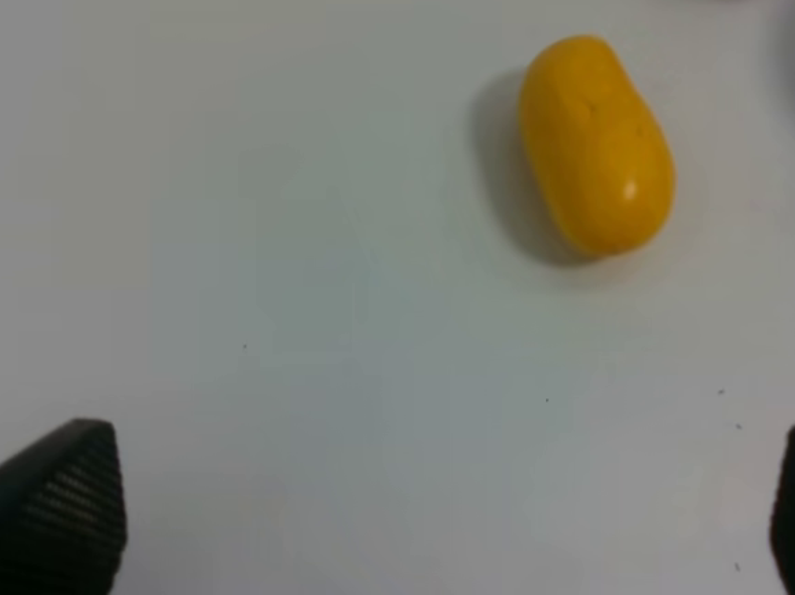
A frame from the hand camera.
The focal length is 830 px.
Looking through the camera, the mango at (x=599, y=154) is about 35.8 cm away.
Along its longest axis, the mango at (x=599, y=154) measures 10.2 cm.
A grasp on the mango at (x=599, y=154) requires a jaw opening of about 5.7 cm.
